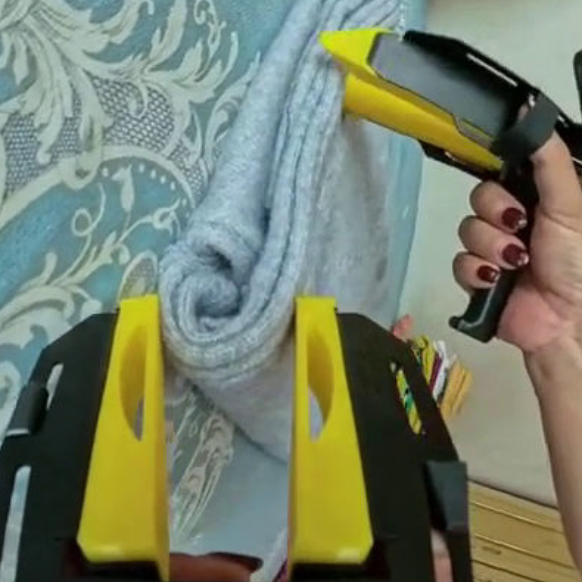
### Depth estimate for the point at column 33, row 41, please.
11.8 centimeters

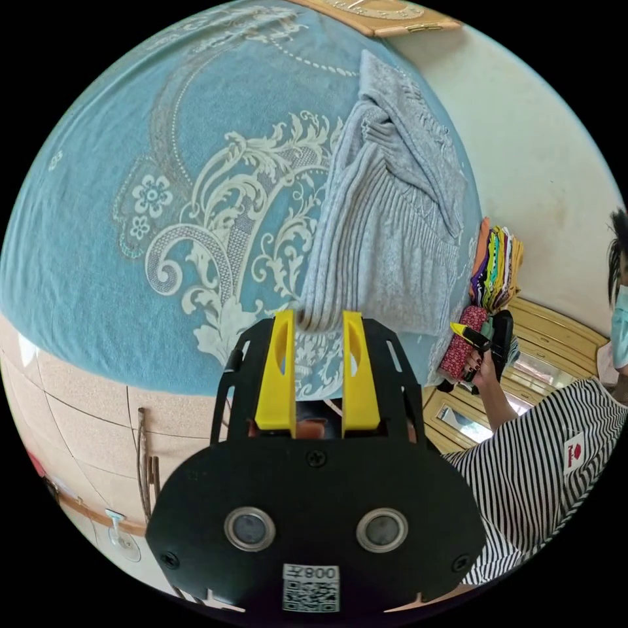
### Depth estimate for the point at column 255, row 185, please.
17.4 centimeters

